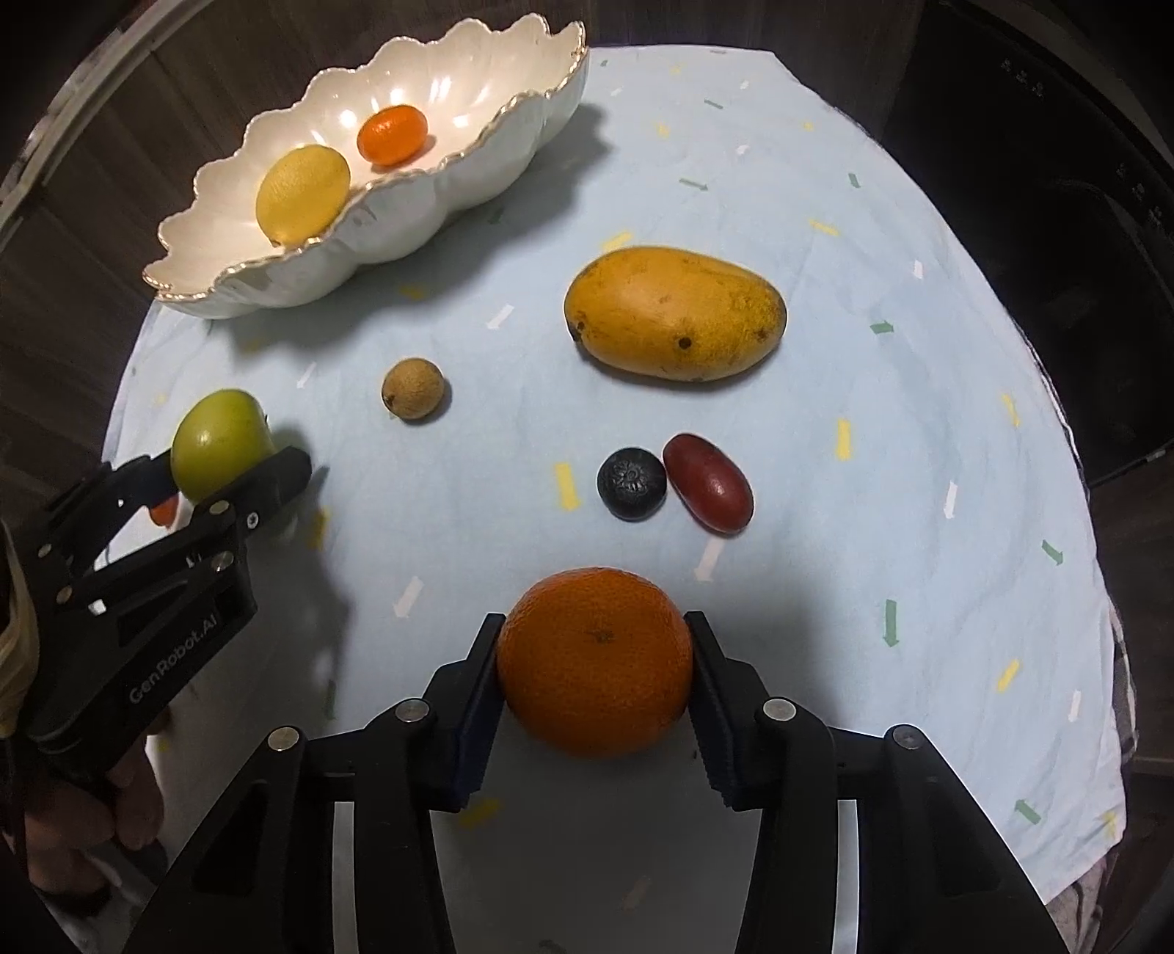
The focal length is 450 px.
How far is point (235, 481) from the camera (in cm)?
11.3
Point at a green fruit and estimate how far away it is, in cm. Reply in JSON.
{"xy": [221, 435], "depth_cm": 11.7}
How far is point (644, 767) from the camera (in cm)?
11.7
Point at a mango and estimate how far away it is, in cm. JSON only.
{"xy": [646, 310], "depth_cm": 12.5}
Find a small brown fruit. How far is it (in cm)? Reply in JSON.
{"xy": [413, 385], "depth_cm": 14.3}
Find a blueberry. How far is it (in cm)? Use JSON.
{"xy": [629, 481], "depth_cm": 13.2}
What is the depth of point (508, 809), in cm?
11.6
